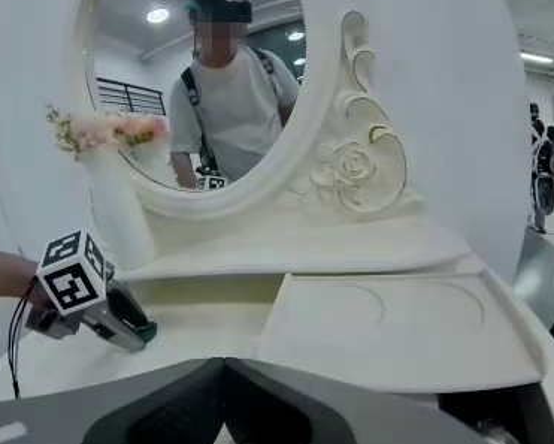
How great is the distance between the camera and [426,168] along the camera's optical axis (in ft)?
1.187

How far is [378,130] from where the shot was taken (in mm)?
341

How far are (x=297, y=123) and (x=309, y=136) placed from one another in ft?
0.090

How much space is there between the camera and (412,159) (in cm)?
35.3

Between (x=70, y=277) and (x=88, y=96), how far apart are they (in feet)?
1.267

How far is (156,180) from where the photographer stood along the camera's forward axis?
433 mm

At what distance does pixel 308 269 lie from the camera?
28.4 cm

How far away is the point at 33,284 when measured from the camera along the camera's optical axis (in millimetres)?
167

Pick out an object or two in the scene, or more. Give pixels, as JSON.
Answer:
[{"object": "oval mirror", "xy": [196, 50]}]

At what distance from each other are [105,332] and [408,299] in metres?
0.377

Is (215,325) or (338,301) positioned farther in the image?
(215,325)

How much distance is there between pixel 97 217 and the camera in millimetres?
353

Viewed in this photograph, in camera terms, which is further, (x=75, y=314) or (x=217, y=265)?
(x=217, y=265)

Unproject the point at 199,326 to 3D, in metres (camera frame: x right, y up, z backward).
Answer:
(-0.120, -0.169, -0.324)

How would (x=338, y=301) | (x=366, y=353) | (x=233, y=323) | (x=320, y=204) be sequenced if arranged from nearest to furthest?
(x=366, y=353) → (x=338, y=301) → (x=233, y=323) → (x=320, y=204)

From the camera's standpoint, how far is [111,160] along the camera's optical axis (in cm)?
32.1

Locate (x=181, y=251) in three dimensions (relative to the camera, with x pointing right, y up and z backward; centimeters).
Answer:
(-19.1, -5.9, -42.3)

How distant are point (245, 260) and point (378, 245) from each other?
18.7 cm
